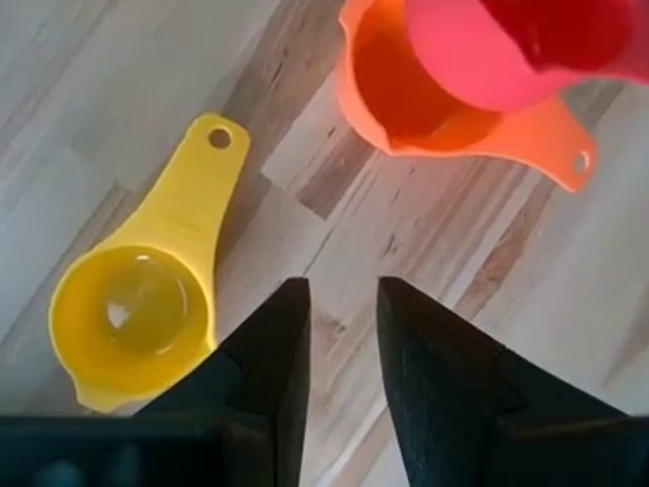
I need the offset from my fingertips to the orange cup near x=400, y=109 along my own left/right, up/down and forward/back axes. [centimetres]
right 4.1 cm, up 0.6 cm, forward 18.5 cm

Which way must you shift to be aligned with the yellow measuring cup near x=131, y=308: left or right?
left

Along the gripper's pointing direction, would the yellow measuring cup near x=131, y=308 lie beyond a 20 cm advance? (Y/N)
N

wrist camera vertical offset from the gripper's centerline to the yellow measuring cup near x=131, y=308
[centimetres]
down 8.9 cm

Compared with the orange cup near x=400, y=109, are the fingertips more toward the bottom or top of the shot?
bottom

